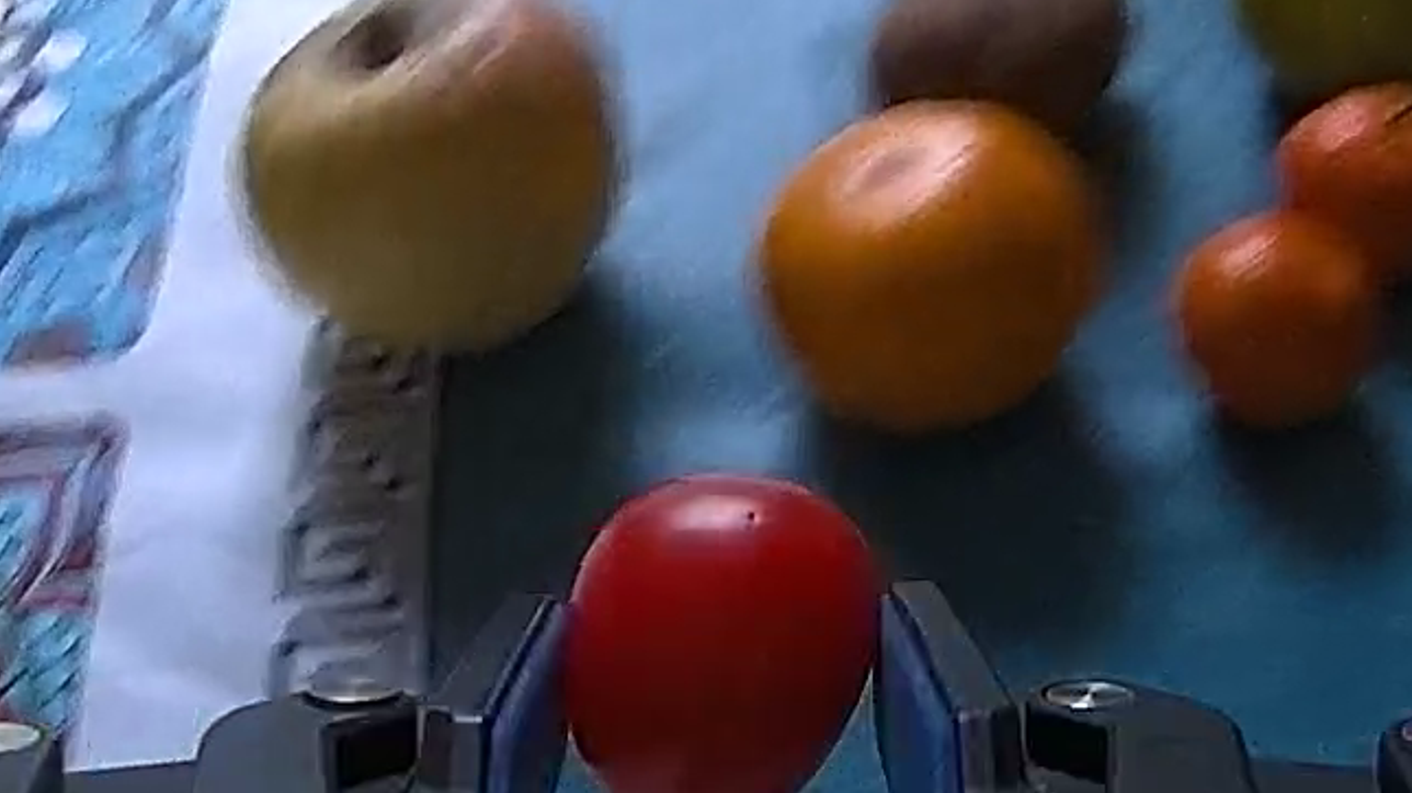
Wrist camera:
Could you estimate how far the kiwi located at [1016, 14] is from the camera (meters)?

That's 0.325 m.

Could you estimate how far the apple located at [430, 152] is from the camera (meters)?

That's 0.282 m.

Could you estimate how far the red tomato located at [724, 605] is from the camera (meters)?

That's 0.137 m.

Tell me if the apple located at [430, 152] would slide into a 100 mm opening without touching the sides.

yes

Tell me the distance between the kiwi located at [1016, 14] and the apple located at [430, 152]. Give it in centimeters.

Close to 12.2 cm.

